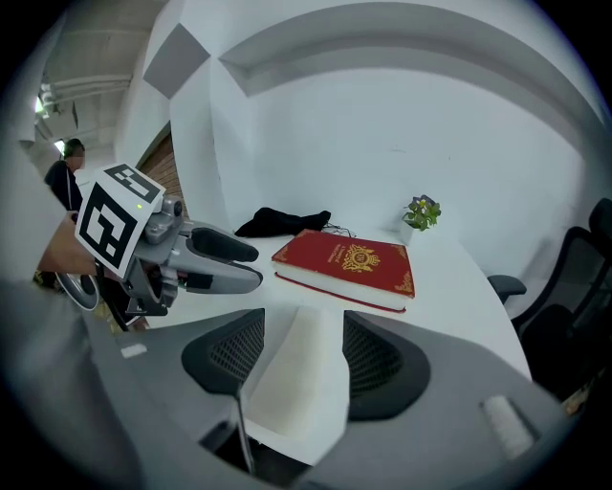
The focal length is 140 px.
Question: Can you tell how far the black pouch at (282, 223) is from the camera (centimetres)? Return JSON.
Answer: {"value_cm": 48.2}

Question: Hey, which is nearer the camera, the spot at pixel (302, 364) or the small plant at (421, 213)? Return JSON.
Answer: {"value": "spot at pixel (302, 364)"}

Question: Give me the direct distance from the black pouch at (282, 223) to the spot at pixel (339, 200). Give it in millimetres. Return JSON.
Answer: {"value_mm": 221}

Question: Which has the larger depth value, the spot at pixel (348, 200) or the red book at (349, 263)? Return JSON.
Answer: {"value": "spot at pixel (348, 200)"}

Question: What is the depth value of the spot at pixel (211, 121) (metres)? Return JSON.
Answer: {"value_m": 0.349}

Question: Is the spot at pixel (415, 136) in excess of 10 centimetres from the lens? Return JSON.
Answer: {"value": true}

